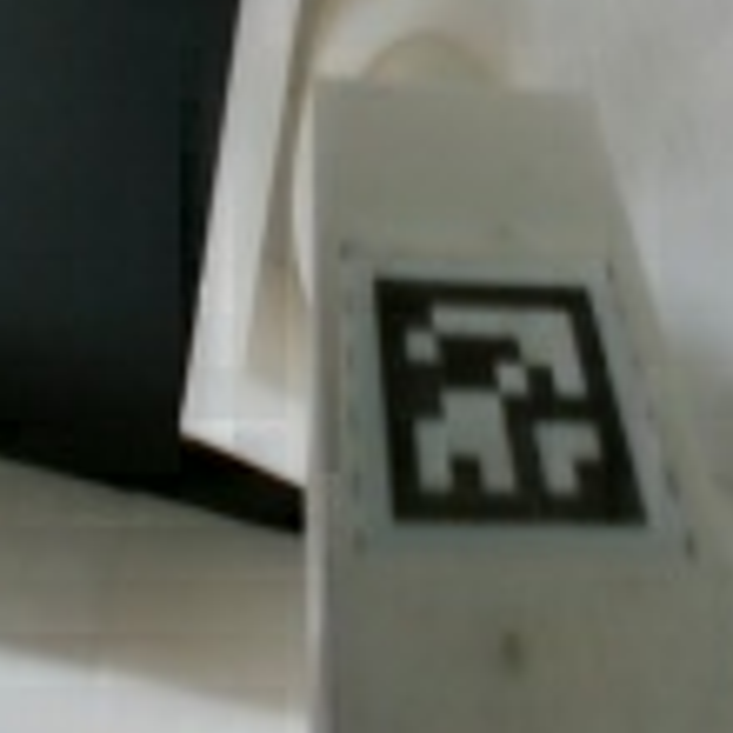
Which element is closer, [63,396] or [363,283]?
[363,283]

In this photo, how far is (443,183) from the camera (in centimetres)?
10.2

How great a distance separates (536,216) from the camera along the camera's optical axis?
3.95 inches

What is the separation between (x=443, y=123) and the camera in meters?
0.108

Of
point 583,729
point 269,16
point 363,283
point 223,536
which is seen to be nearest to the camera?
point 583,729

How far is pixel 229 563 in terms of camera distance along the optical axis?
16.6 centimetres

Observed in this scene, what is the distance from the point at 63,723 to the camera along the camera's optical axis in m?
0.146

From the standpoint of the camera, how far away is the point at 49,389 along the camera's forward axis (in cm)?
16.8

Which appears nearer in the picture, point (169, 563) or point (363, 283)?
point (363, 283)

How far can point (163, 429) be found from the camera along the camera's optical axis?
17.0 centimetres

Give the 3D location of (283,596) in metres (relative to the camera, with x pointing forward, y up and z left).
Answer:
(0.164, -0.020, 0.013)

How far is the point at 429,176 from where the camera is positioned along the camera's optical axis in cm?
10.3

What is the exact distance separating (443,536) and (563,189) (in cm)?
3.4

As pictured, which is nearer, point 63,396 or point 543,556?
point 543,556

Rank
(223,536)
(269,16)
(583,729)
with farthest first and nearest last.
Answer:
(223,536)
(269,16)
(583,729)

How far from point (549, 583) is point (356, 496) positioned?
0.015 metres

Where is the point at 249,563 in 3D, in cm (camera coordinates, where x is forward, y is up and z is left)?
(16.7, -1.8, 1.8)

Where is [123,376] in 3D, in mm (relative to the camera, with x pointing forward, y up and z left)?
(168, -1, 38)

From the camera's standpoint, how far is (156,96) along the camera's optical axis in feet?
0.518

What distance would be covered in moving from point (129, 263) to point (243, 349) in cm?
3.7

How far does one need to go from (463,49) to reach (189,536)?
0.225ft
